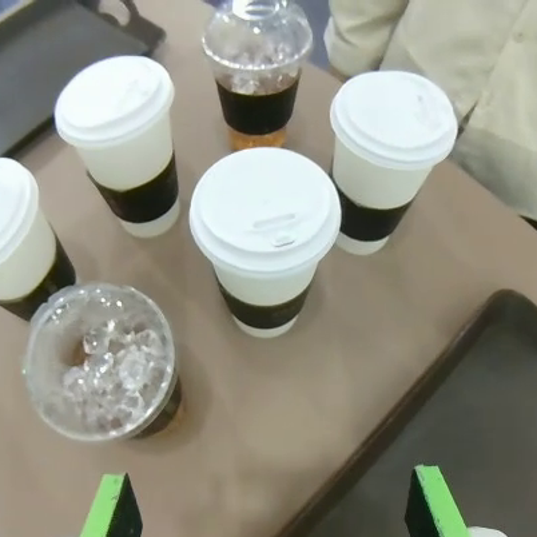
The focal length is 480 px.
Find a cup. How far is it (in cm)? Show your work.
Position in the image: (263, 219)
Opposite edges: (192, 204), (316, 265)
Span in pixels = sqrt((316 - 192)**2 + (265 - 204)**2) = 138 px
Real span ~ 8.1 cm
Distance from the camera = focal length * real span / span in pixels = 480 * 8.1 / 138 = 28.2 cm
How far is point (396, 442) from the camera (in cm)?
39.5
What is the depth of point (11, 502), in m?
0.339
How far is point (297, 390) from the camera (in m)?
0.403
